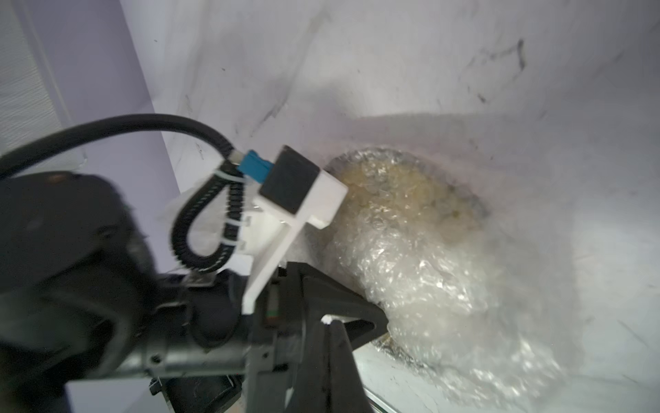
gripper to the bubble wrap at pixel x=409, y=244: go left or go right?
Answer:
Right.
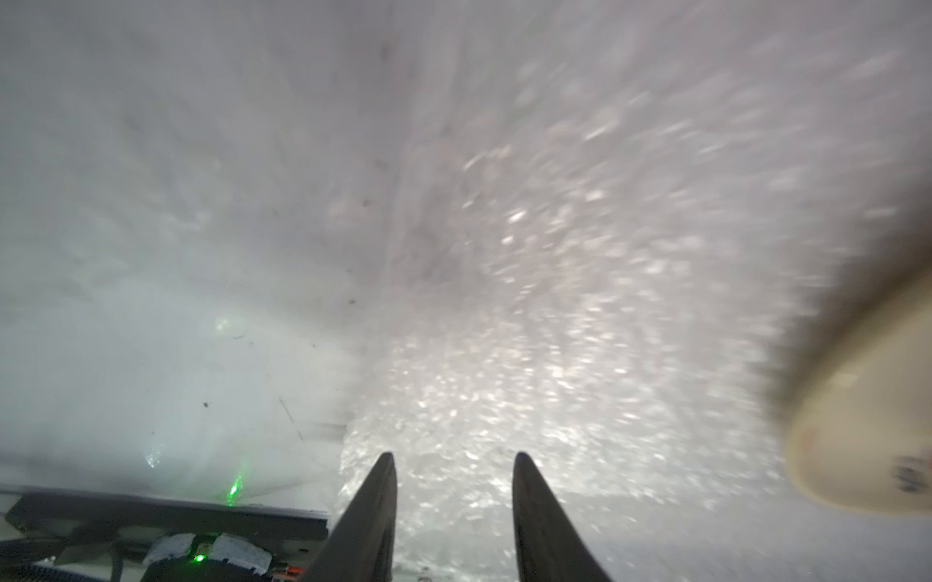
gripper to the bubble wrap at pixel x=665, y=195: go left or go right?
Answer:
Right.
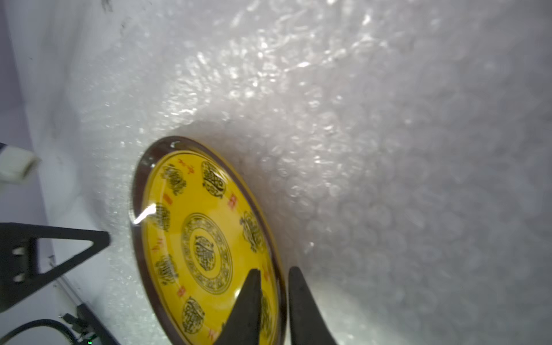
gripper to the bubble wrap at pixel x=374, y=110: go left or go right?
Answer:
Right.
